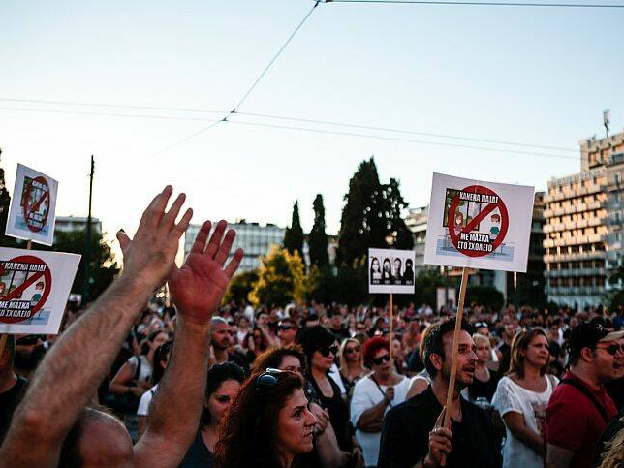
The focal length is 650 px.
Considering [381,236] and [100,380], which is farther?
[381,236]

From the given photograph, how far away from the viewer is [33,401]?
1.56m

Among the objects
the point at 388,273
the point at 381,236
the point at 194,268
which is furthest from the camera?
the point at 381,236

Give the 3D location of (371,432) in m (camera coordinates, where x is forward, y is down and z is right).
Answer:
(6.29, 1.91, 0.57)

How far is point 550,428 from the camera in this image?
425 centimetres

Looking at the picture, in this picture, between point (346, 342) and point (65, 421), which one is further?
point (346, 342)

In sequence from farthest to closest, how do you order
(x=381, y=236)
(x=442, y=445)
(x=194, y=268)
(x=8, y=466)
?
(x=381, y=236)
(x=442, y=445)
(x=194, y=268)
(x=8, y=466)

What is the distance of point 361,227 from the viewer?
213 feet

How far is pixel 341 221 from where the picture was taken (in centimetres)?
6698

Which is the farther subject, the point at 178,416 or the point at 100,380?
the point at 178,416

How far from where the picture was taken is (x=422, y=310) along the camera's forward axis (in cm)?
2872

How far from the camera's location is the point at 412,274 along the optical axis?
1153 centimetres

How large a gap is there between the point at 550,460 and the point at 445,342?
1.01 m

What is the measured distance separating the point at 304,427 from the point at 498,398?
2.85 metres

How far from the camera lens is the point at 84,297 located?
2816 cm

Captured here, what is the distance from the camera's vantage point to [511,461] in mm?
5387

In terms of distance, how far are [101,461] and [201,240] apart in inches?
32.2

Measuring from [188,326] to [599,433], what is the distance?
10.3 feet

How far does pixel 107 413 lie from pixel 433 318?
71.2 ft

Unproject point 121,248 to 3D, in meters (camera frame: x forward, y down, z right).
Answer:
(2.10, 0.05, -0.61)

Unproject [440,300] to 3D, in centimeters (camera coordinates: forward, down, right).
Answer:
(2302, 236, 452)

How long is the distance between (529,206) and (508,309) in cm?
2122

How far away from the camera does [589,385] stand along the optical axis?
4561mm
